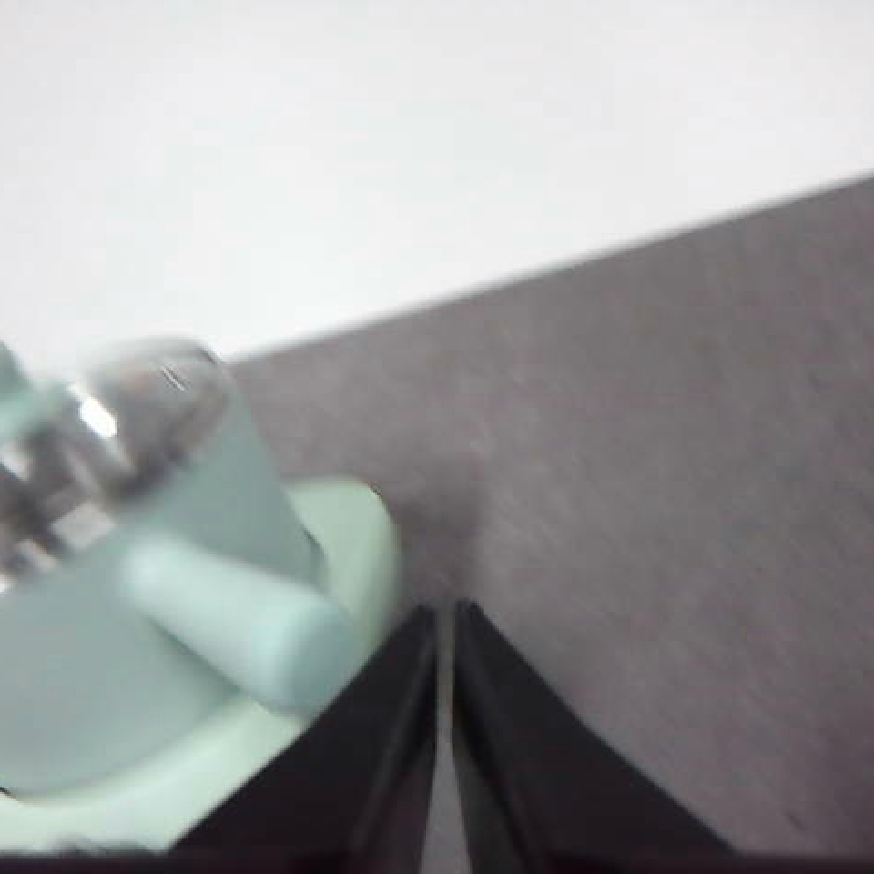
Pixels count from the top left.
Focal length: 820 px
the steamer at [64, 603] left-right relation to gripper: left
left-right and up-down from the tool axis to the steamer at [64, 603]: left: 11.4cm and down: 6.5cm
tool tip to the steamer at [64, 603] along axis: 11.0cm
